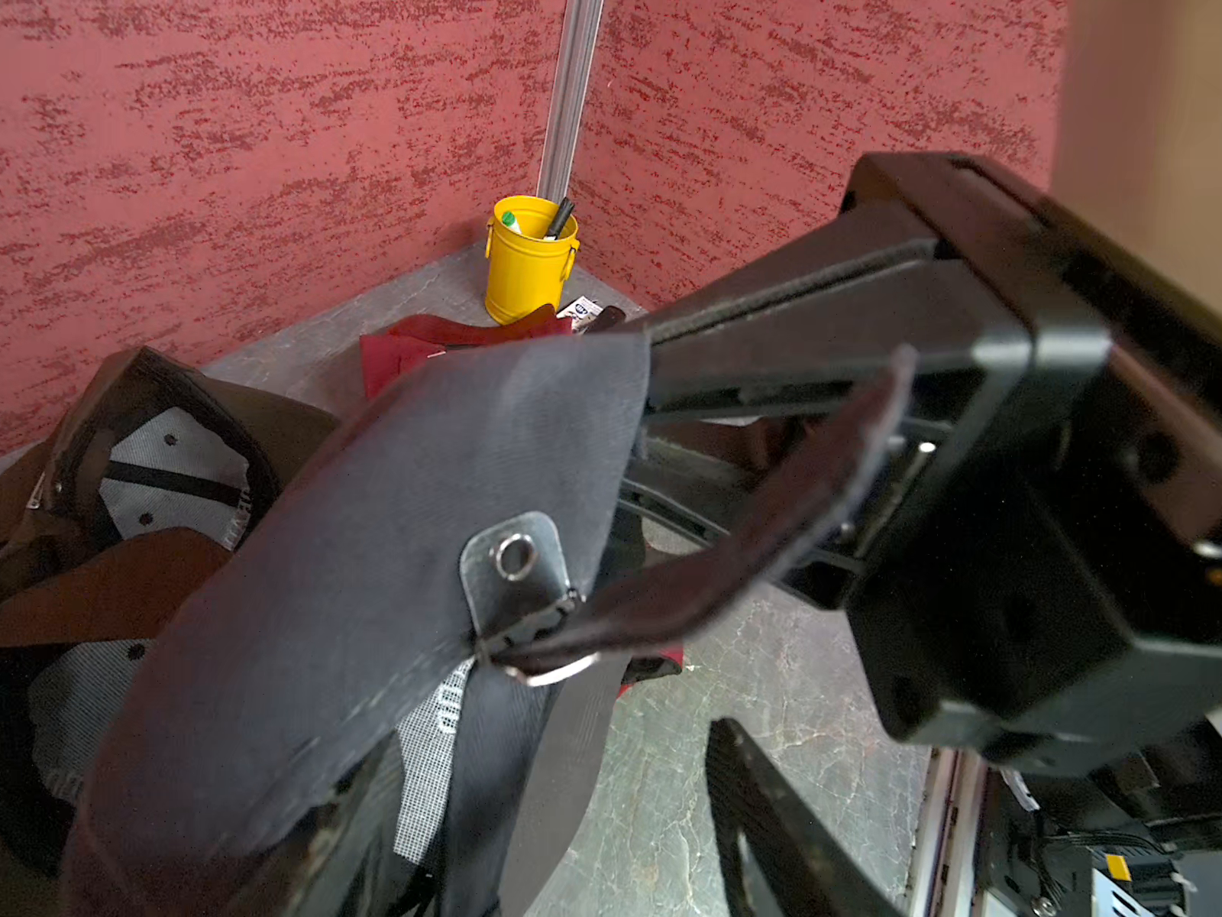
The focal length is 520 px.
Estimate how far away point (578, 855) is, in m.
0.33
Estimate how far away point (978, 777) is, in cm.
39.6
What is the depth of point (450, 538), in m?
0.08
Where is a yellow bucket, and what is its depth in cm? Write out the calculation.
Location: (531, 265)
Edges: (488, 259), (574, 260)
Size in the image = √((574 − 488)² + (260 − 259)²) = 86 px
Physical size ≈ 9.9 cm
Depth = focal length × physical size ÷ size in the image = 520 × 9.9 ÷ 86 = 59.9 cm
